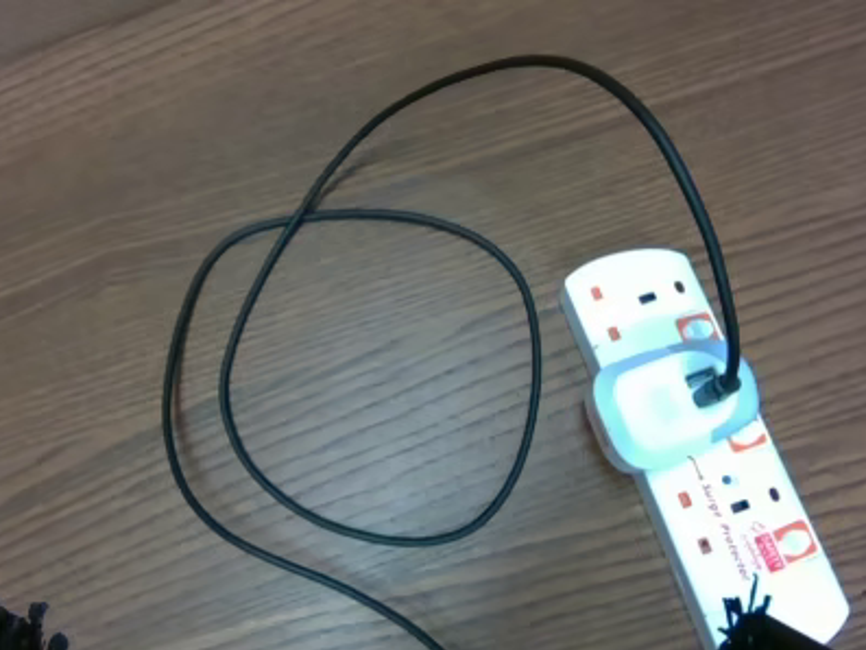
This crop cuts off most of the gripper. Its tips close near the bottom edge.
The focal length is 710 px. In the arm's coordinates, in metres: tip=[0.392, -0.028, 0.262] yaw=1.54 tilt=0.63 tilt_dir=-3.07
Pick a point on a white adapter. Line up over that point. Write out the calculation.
White adapter: pixel (731, 522)
Where the gripper would land: (424, 561)
Error right in the picture ≈ 0.142 m
Error up in the picture ≈ 0.020 m
Picture right, in the arm's axes = (cos(yaw), sin(yaw)) = (cos(1.54), sin(1.54)) = (0.031, 1.000)
Picture up, in the arm's axes = (-sin(yaw), cos(yaw)) = (-1.000, 0.031)
Move = error right * picture right + error up * picture up = 0.142 * (0.031, 1.000) + 0.020 * (-1.000, 0.031) = (-0.016, 0.143) m
Goal = tip + move = (0.392, -0.028) + (-0.016, 0.143) = (0.376, 0.115) m
Length of the move = sqrt((-0.016)^2 + 0.143^2) = 0.144 m
Lined up before the move (within 0.02 m)? 0.144 >= 0.02, so no
